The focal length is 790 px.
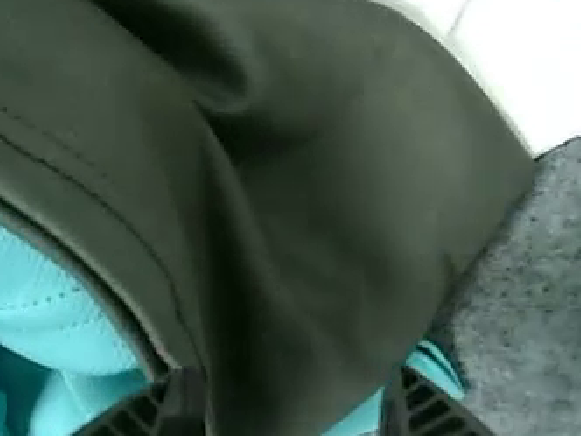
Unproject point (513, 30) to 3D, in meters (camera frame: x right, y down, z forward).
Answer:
(0.050, -0.042, 0.184)

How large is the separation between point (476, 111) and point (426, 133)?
0.040 ft

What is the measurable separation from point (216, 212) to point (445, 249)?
54 millimetres

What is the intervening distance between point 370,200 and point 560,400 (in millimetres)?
62

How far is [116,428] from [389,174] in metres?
0.101

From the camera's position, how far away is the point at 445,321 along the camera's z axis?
0.189 m

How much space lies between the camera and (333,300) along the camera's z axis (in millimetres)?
190

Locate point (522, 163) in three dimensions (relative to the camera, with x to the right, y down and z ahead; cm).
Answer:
(5.2, -1.2, 18.4)

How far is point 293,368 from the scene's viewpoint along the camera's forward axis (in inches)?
7.30

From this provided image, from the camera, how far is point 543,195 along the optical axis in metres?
0.186

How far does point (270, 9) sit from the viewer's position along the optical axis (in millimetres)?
185

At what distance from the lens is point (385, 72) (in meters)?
0.189

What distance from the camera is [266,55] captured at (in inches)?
7.27

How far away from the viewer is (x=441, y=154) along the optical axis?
0.187 meters

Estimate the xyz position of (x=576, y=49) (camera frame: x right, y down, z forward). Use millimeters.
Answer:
(63, -37, 183)

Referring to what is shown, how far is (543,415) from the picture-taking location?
0.184 meters

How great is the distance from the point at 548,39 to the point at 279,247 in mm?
76

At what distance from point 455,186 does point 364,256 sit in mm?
26
